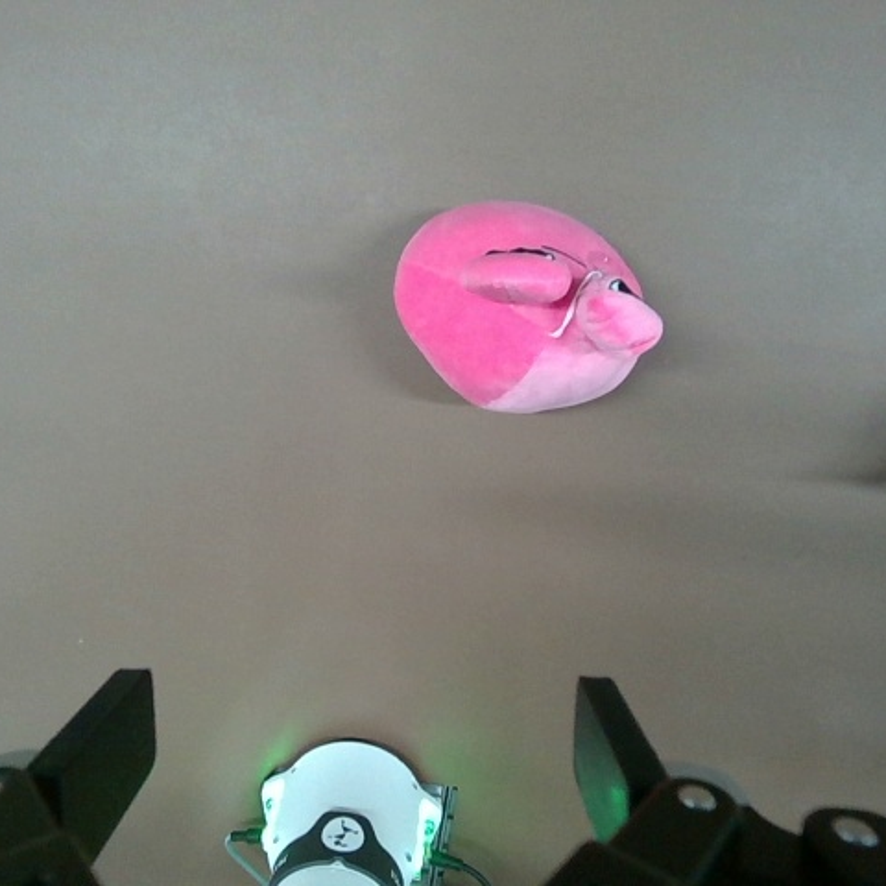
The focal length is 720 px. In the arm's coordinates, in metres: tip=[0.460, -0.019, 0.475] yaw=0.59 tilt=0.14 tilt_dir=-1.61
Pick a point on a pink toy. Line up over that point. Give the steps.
Pink toy: pixel (521, 305)
Going straight down, the gripper lands at: (440, 416)
Gap right in the image ≈ 0.056 m
Gap up in the image ≈ 0.093 m
Image right, in the arm's axes = (cos(yaw), sin(yaw)) = (cos(0.59), sin(0.59)) = (0.831, 0.556)
Image up, in the arm's axes = (-sin(yaw), cos(yaw)) = (-0.556, 0.831)
Move = gap right × image right + gap up × image up = 0.056 × (0.831, 0.556) + 0.093 × (-0.556, 0.831) = (-0.005, 0.108) m
Goal = tip + move = (0.460, -0.019) + (-0.005, 0.108) = (0.455, 0.089) m
Distance to move = √((-0.005)² + 0.108²) = 0.108 m
Lined up already (within 0.02 m)? 0.108 ≥ 0.02, so no
